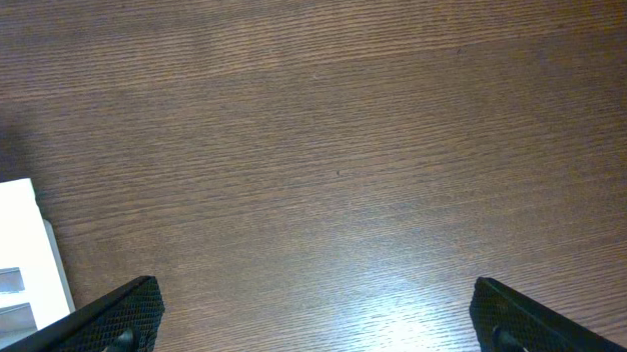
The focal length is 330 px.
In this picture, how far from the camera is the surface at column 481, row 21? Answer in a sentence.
Looking through the camera, the surface at column 481, row 21 is about 0.263 m away.
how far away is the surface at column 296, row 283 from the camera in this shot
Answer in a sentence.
In camera coordinates, the surface at column 296, row 283 has a depth of 0.253 m.
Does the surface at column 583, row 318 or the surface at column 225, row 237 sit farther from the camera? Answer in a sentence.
Of the pair the surface at column 583, row 318 and the surface at column 225, row 237, the one farther out is the surface at column 583, row 318.
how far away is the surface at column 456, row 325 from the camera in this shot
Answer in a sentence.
In camera coordinates, the surface at column 456, row 325 has a depth of 0.273 m.
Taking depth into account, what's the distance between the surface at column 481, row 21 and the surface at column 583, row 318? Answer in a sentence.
In the real scene, the surface at column 481, row 21 and the surface at column 583, row 318 are separated by 0.276 m, point to point.
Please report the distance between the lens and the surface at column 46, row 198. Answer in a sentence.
The estimated depth of the surface at column 46, row 198 from the camera is 0.225 m.
